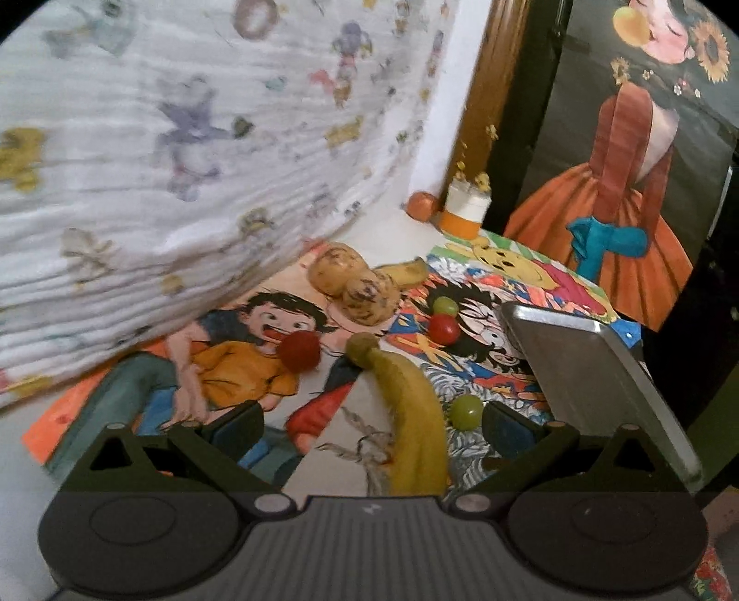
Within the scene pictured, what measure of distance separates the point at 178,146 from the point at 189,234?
0.181 feet

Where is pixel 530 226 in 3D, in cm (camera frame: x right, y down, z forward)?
(43.4, -25.8, 84.2)

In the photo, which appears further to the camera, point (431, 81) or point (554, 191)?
point (554, 191)

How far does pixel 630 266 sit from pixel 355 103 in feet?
2.902

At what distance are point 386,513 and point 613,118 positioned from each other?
3.288 feet

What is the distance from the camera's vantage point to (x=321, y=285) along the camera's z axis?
337mm

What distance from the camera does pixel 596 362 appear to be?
1.190 feet

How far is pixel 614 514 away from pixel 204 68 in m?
0.236

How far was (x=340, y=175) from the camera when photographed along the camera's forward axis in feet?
1.087

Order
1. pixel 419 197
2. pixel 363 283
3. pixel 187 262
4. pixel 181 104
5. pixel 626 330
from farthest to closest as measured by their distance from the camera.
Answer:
pixel 419 197 > pixel 626 330 > pixel 363 283 > pixel 187 262 > pixel 181 104

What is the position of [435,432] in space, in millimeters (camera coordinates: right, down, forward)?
(37, 65, 189)

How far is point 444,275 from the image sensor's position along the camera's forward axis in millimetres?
469

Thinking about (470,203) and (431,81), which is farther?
(470,203)

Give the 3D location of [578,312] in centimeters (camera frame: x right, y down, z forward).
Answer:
(31.2, -1.2, 45.0)

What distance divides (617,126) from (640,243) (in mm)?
327

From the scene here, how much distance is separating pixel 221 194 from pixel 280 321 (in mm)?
128

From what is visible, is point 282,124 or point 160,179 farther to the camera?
point 282,124

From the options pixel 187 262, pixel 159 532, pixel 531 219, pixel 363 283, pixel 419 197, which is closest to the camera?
pixel 159 532

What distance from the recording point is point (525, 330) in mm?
388

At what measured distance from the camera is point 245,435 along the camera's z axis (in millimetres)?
114

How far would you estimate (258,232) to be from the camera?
0.814ft

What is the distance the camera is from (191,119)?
0.145m

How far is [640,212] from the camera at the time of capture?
68.3 cm
